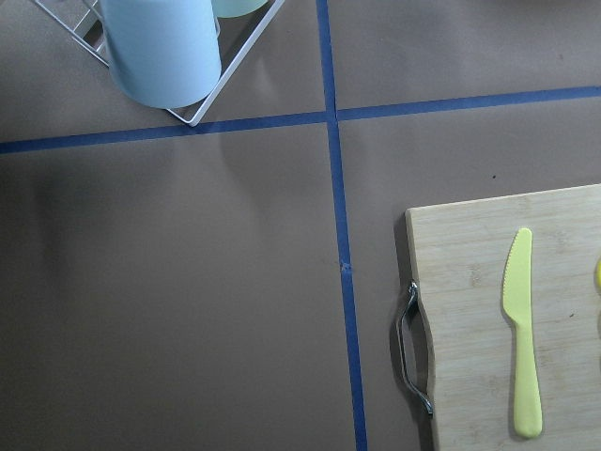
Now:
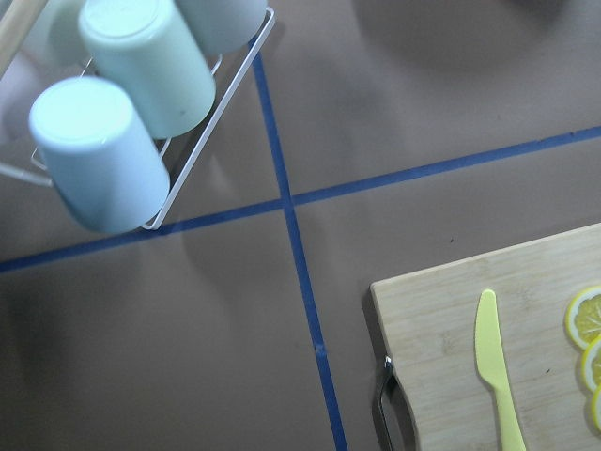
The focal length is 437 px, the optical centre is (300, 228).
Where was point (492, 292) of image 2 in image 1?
[529, 231]
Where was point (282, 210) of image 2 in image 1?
[325, 124]
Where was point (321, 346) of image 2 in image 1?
[348, 264]
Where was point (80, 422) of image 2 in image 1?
[97, 309]
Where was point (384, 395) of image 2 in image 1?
[404, 319]
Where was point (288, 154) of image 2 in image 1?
[339, 66]
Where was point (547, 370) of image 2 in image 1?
[571, 315]
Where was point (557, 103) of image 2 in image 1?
out of view
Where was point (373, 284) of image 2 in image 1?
[409, 209]
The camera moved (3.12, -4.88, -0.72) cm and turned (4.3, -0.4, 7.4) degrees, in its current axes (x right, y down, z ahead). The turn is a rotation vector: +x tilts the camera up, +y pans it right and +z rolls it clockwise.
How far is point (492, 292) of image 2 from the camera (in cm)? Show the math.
Same point in image 1: (529, 231)
Lens distortion: small
Corrected for the turn = (529, 231) rotated by (-4.3, 0.4, -7.4) degrees = (534, 234)
Disparity in y = 234 - 292 = -58 px
Pixels from centre = 234 - 228 = 6 px
Depth = (focal length · move down - pixels from centre · move ahead) / disparity = (437 · (-4.88) - 6 · (-0.72)) / (-58) = (-2132.56 - (-4.32)) / (-58) = -2128.24 / (-58) = 36.7 cm
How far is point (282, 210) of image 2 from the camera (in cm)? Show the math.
Same point in image 1: (325, 124)
Lens distortion: small
Corrected for the turn = (325, 124) rotated by (-4.3, 0.4, -7.4) degrees = (316, 155)
Disparity in y = 155 - 210 = -55 px
Pixels from centre = 155 - 228 = -73 px
Depth = (focal length · move down - pixels from centre · move ahead) / disparity = (437 · (-4.88) - (-73) · (-0.72)) / (-55) = (-2132.56 - 52.56) / (-55) = -2185.12 / (-55) = 39.7 cm
